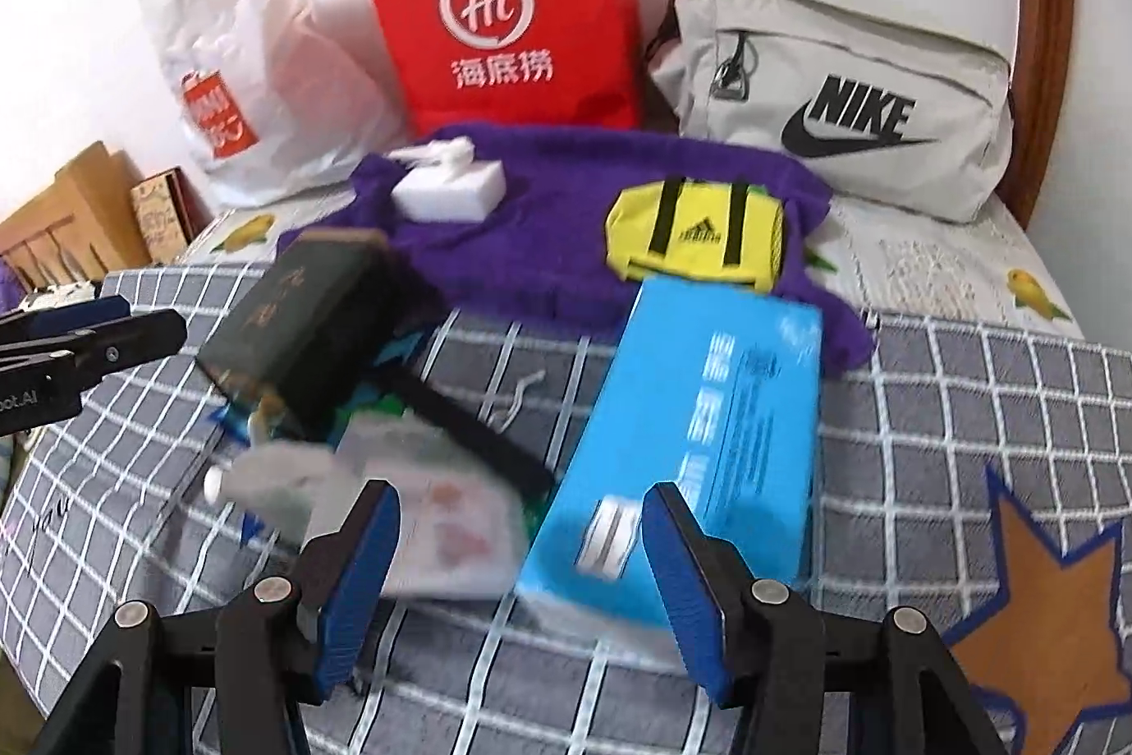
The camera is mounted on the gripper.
(1) Which sits closer to the camera, the dark green box at pixel (310, 325) or the purple towel at pixel (561, 231), in this frame?
Solution: The dark green box
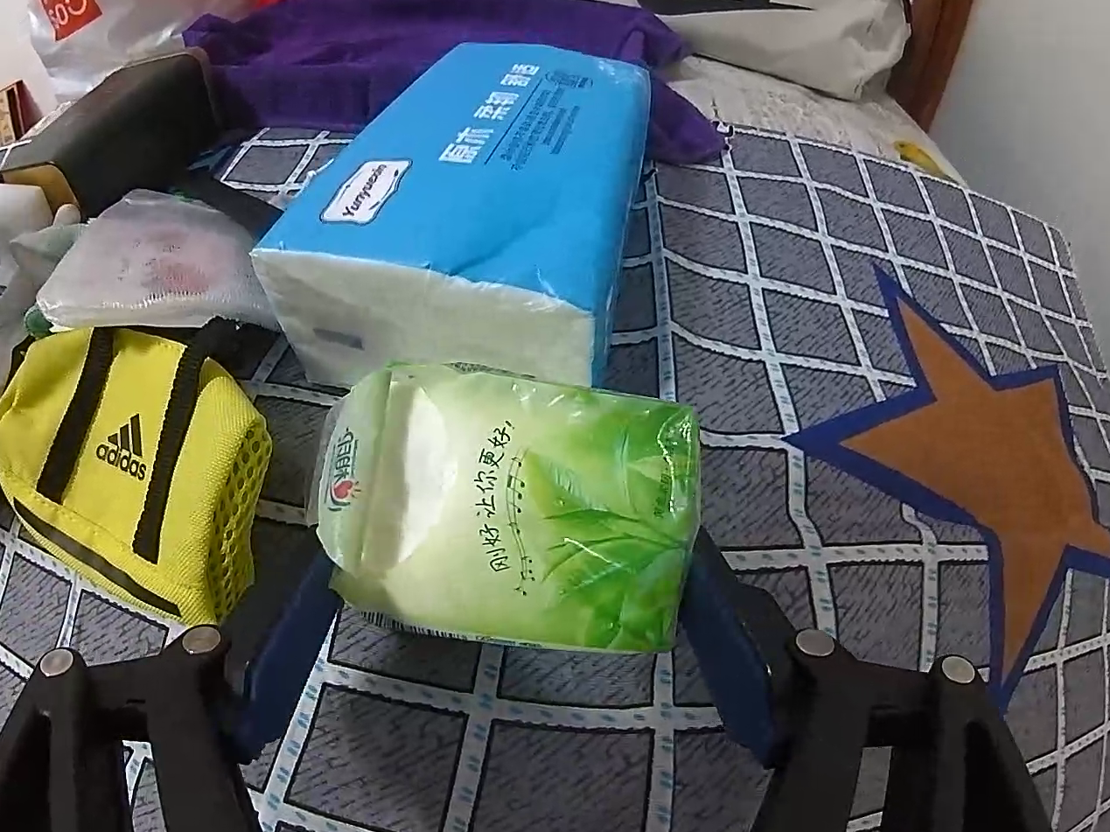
(2) Which sits closer to the camera, the green tissue pack at pixel (515, 506) or the blue tissue pack at pixel (471, 207), in this frame?
Solution: The green tissue pack
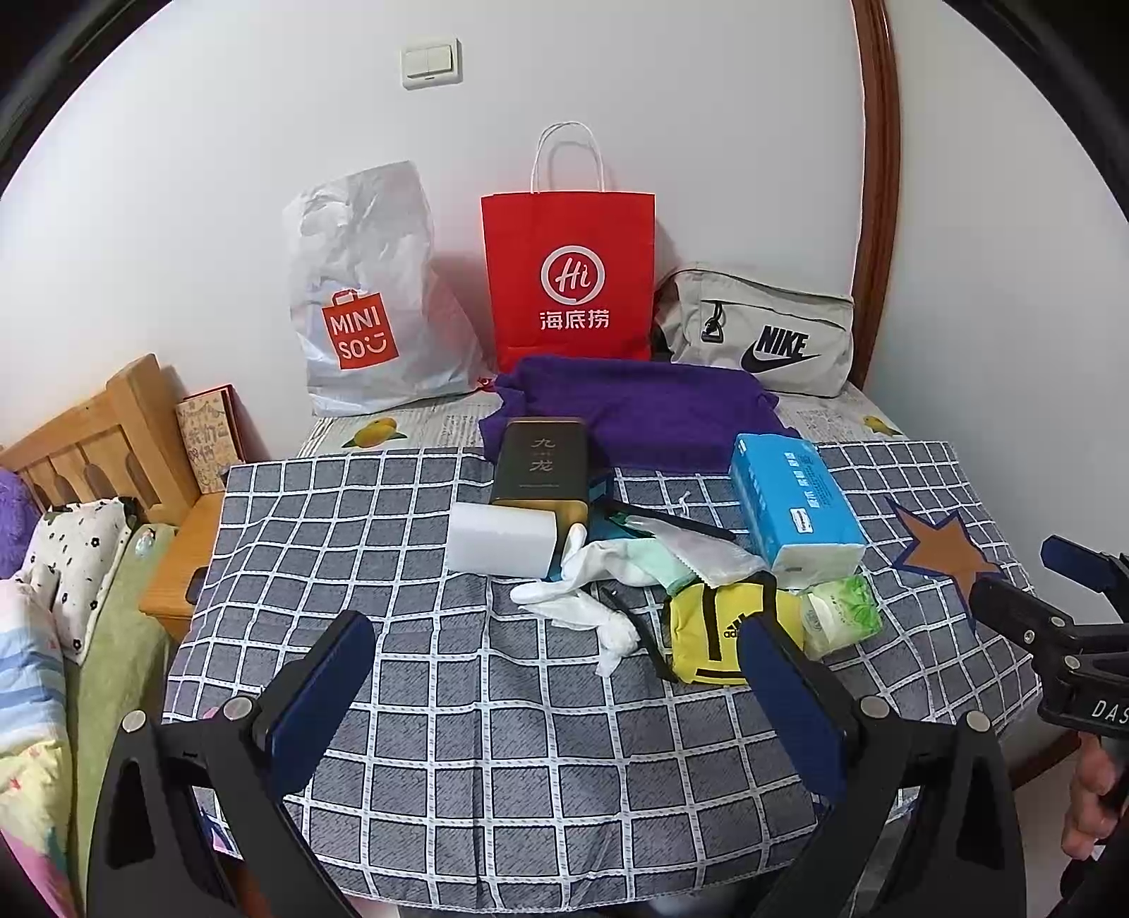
(3) Which sits closer to the camera, the white block at pixel (502, 541) or the checked cloth at pixel (494, 707), in this frame?
Solution: The checked cloth
